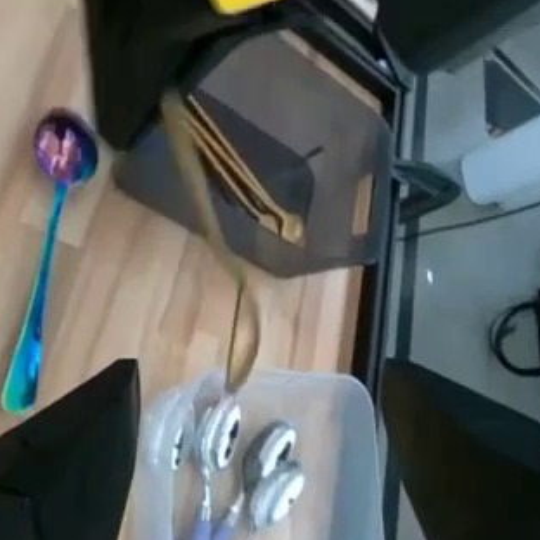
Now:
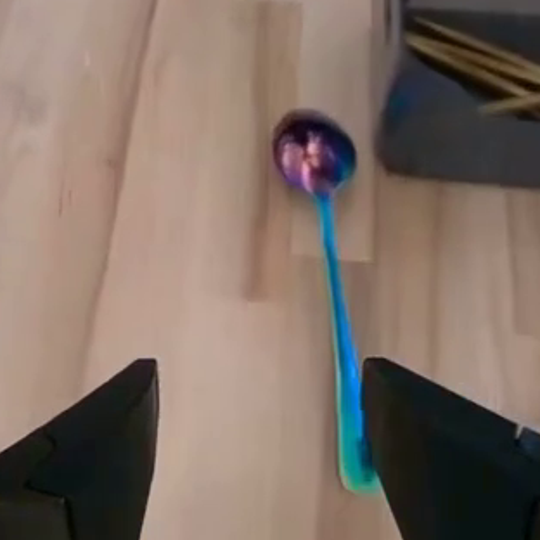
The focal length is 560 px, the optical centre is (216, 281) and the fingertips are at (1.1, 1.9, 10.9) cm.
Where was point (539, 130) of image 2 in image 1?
[223, 202]
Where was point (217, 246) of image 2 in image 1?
out of view
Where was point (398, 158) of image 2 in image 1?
[128, 180]
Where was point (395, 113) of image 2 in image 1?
[140, 146]
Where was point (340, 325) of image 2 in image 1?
[41, 285]
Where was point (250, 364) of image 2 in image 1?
out of view
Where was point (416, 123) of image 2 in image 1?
[151, 160]
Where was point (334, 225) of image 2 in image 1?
[62, 211]
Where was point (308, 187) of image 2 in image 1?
[52, 174]
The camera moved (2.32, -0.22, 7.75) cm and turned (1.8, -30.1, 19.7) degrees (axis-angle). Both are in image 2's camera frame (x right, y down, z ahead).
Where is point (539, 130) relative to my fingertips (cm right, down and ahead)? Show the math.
Same point in image 1: (223, 202)
Lens distortion: small, but there's too little parallax to triangulate reliably
Depth by eye ~ 26.1 cm
Right of the camera ~ 15.2 cm
Down from the camera ~ -7.1 cm
From the fingertips = (right, down, depth) - fingertips = (15.2, -7.1, 26.1) - (1.1, 1.9, 10.9) = (14.1, -9.0, 15.2) cm
Between the fingers? no
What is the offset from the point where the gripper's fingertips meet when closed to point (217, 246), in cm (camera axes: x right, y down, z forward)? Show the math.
Same point in image 1: out of view, so can't triangulate
Depth by eye ~ 29.1 cm
Right of the camera = (x - centre x) * depth / focal length = (217 - 216) * 29.1 / 560 = 0.1 cm
Down from the camera = (y - centre y) * depth / focal length = (246 - 281) * 29.1 / 560 = -1.8 cm
From the fingertips = (right, down, depth) - fingertips = (0.1, -1.8, 29.1) - (1.1, 1.9, 10.9) = (-1.0, -3.7, 18.2) cm
Between the fingers? no
